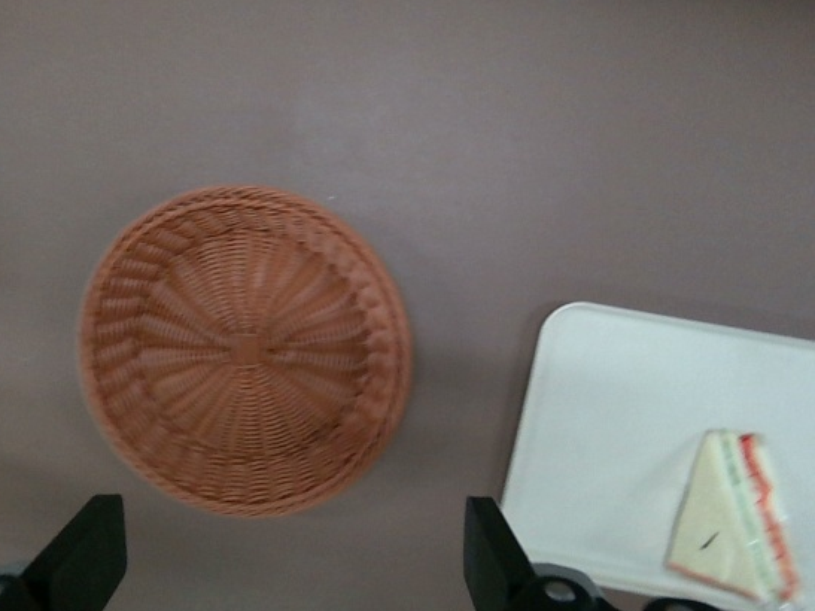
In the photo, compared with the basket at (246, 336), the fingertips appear lower.
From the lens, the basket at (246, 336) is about 0.537 m away.
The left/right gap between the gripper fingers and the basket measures 0.075 m left.
